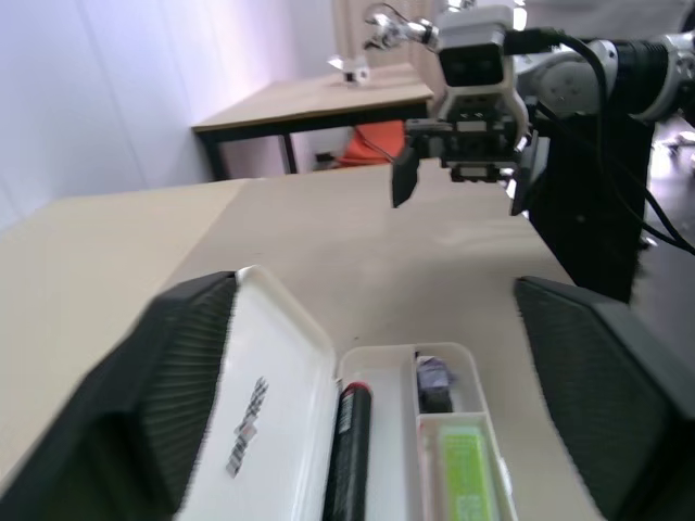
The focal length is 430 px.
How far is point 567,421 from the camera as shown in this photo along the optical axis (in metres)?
0.079

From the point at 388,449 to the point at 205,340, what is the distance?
0.182 meters

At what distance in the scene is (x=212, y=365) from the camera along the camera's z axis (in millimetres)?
85

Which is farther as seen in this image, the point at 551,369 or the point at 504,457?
the point at 504,457

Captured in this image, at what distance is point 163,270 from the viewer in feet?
1.627

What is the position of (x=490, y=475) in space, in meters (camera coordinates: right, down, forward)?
(0.071, 0.106, 0.210)

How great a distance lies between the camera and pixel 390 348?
0.995 ft

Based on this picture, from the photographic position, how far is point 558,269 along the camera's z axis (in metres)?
0.382

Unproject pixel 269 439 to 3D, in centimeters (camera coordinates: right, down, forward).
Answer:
(-3.6, 8.3, 20.1)

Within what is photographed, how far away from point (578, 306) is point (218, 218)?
0.614 metres

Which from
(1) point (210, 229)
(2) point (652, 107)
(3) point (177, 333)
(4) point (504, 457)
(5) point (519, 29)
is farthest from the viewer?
(1) point (210, 229)

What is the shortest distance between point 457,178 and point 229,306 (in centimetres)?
28.1

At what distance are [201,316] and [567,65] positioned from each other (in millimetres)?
381

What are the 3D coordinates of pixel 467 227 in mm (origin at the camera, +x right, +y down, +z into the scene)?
(138, -40, 492)

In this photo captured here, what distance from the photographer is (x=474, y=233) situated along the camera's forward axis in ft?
1.560

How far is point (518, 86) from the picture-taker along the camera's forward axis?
35.6 cm

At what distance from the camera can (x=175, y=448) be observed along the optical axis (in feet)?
0.226

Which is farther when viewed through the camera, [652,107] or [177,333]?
[652,107]

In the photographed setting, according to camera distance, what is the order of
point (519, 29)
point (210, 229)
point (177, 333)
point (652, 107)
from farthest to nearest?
point (210, 229)
point (652, 107)
point (519, 29)
point (177, 333)

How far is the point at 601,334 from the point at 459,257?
0.368 metres

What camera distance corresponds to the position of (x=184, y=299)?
0.078 metres

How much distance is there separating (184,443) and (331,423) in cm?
18.3

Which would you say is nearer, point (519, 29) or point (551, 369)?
point (551, 369)
